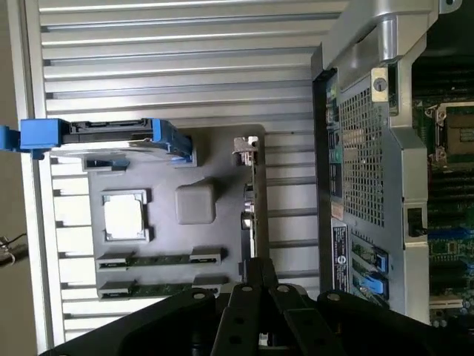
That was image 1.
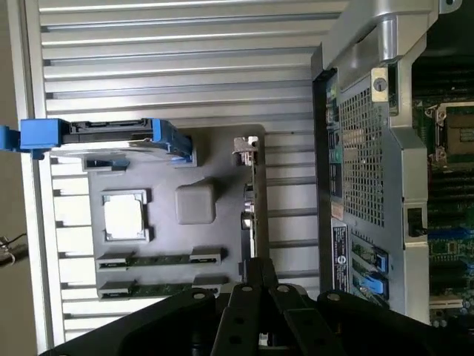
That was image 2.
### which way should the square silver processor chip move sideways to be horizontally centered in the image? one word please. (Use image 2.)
right

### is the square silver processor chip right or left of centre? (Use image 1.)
left

